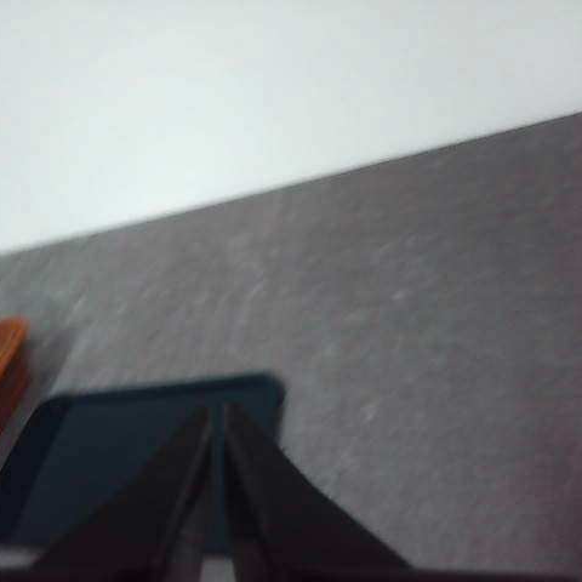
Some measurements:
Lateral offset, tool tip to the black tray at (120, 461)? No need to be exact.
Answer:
Left 8 centimetres
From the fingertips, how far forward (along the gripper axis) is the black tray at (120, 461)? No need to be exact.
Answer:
28 centimetres
